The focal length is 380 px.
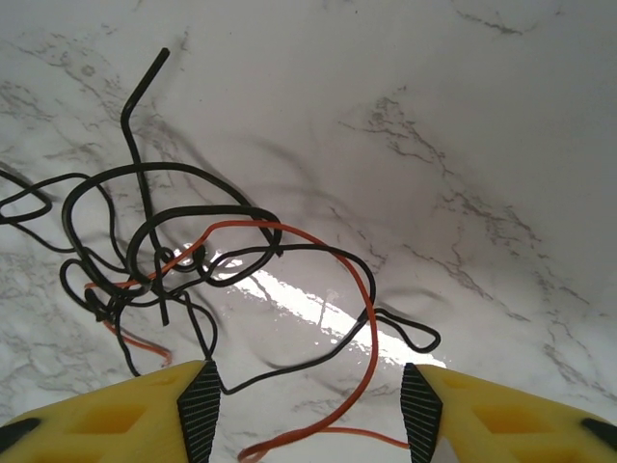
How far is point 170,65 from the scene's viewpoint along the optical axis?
5.24 inches

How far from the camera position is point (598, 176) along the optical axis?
0.362 feet

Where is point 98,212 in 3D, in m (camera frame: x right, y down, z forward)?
(-0.086, -0.009, 0.154)

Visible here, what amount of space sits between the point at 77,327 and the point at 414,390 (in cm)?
15.6

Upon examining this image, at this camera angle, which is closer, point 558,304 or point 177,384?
point 177,384

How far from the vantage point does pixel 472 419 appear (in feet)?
0.217

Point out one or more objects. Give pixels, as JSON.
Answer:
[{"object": "orange wire", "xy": [370, 309]}]

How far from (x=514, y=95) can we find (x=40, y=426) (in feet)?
0.447

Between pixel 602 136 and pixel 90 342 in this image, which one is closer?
pixel 602 136

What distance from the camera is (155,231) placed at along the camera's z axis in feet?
0.491

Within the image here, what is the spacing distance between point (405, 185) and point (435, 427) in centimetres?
7.5

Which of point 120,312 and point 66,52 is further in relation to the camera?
point 120,312

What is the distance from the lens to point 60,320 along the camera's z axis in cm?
17.3

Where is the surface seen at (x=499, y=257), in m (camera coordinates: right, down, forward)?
(0.062, 0.007, 0.122)

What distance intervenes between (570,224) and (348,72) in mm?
83

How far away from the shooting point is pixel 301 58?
122mm

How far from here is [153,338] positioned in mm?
163

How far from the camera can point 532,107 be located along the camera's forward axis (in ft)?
0.361
